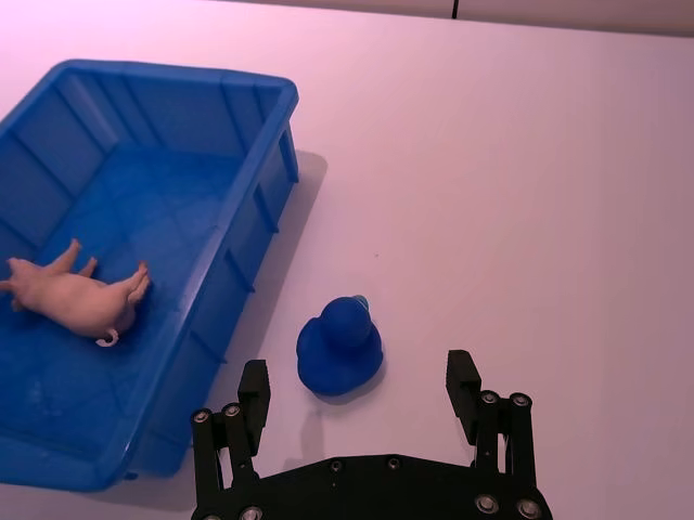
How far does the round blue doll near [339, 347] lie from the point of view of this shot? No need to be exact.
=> The camera is 215 millimeters from the round blue doll near [339, 347].
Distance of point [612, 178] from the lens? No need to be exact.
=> 308 millimeters.
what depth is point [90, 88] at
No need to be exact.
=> Around 304 millimeters.
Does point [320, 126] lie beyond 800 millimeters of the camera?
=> no
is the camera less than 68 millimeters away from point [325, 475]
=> no
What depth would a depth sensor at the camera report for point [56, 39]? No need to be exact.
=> 446 millimeters from the camera.
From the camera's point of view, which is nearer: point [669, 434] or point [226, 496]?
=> Closer: point [226, 496]
